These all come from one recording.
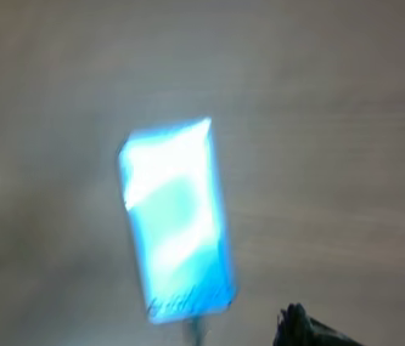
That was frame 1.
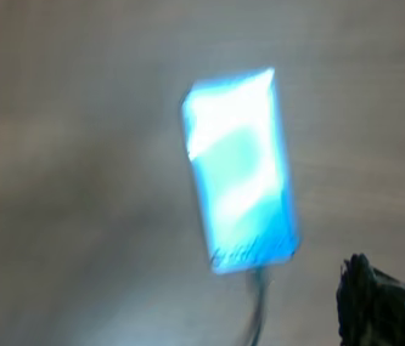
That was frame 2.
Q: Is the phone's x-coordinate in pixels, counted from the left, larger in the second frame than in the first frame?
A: yes
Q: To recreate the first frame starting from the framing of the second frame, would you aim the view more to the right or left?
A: right
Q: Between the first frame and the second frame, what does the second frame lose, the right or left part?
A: right
